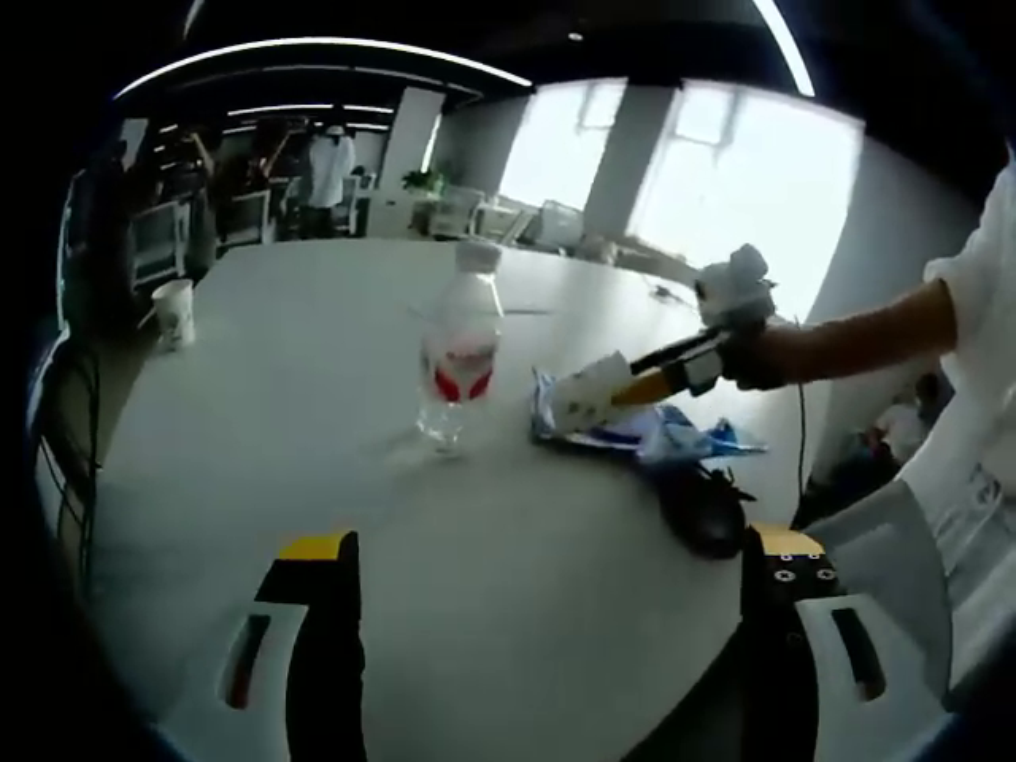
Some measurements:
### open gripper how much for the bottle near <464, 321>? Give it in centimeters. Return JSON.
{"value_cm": 5.5}

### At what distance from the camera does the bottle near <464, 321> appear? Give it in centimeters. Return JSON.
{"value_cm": 21.9}

